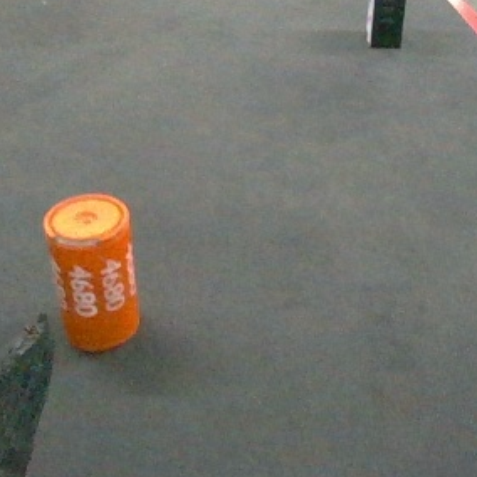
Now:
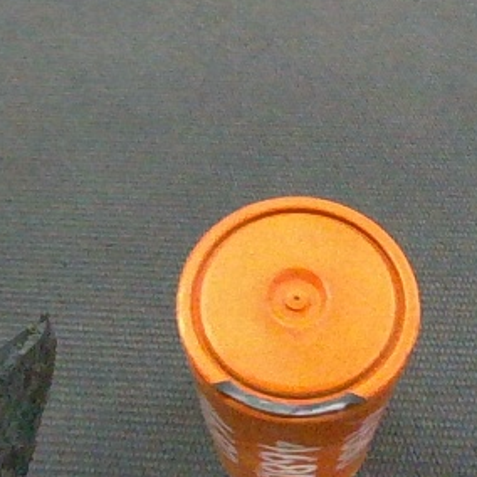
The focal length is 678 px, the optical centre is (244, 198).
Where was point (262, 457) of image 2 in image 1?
[72, 286]
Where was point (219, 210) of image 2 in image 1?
hidden
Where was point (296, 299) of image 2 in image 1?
[83, 217]
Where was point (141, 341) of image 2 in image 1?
[37, 296]
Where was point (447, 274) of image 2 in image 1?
[190, 274]
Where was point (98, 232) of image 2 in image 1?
[23, 257]
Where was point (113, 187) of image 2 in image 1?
[34, 241]
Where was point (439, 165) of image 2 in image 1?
[199, 235]
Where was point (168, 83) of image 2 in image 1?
hidden
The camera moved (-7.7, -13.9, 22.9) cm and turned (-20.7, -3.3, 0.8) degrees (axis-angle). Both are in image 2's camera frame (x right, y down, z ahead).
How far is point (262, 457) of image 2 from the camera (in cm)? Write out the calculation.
In image 1: (72, 286)
Lens distortion: small
Corrected for the turn = (72, 286) rotated by (20.7, 3.3, -0.8) degrees = (110, 40)
Parallax in y = 40 − 457 = -417 px
Pixels from centre = 40 − 198 = -158 px
Depth = (focal length × move down − pixels from centre × move ahead) / parallax = (678 × (-13.9) − (-158) × 22.9) / (-417) = (-9424.2 − (-3618.2)) / (-417) = -5806 / (-417) = 13.9 cm
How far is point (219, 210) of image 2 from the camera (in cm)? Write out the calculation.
In image 1: hidden, so can't triangulate
Estimated depth ≈ 23.7 cm
